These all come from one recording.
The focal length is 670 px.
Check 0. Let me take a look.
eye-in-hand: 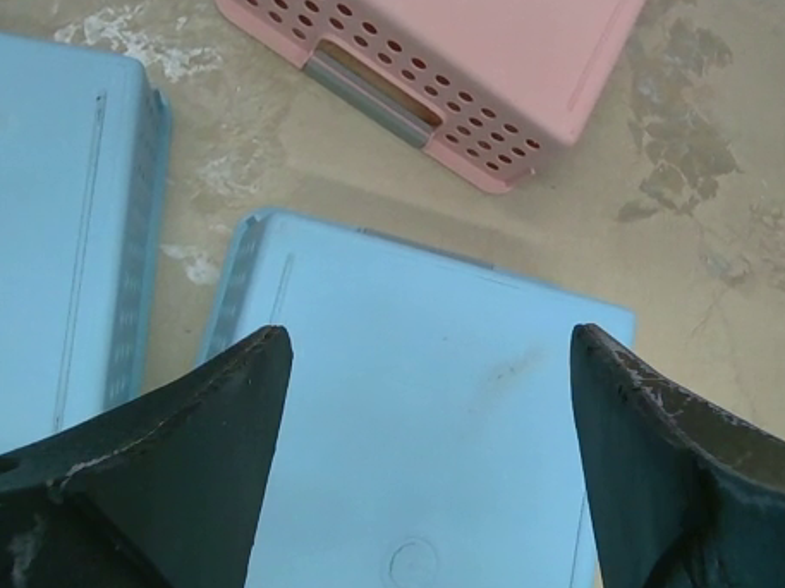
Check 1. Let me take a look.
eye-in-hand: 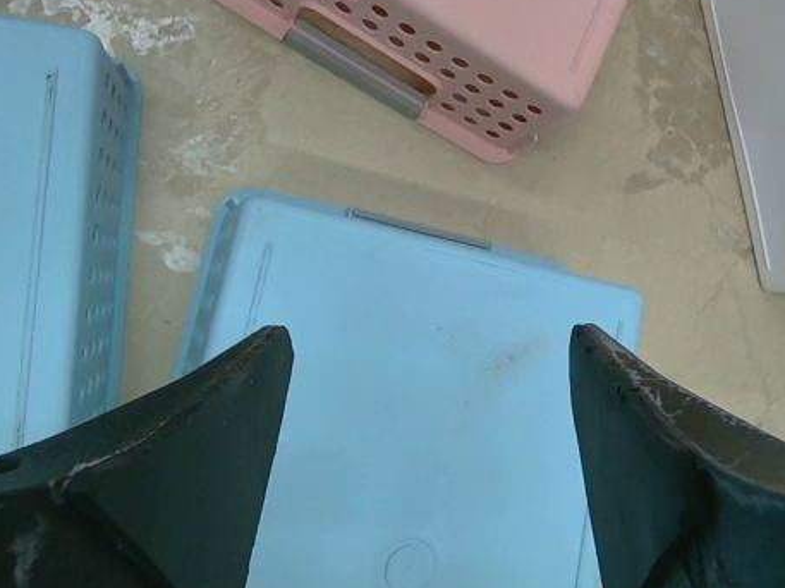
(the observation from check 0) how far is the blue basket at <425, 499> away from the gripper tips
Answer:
Approximately 6.6 inches.
